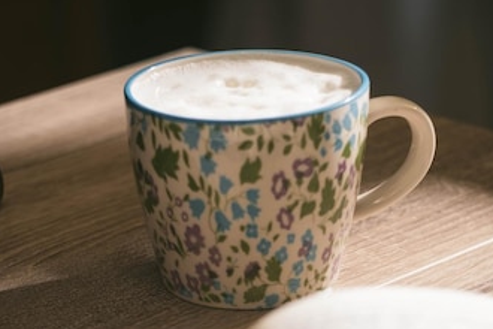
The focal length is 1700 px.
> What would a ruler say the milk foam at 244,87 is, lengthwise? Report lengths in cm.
8.6
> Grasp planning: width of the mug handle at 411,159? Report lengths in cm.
2.9
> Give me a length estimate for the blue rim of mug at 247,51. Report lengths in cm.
9.1
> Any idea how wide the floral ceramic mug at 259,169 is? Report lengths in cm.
9.5
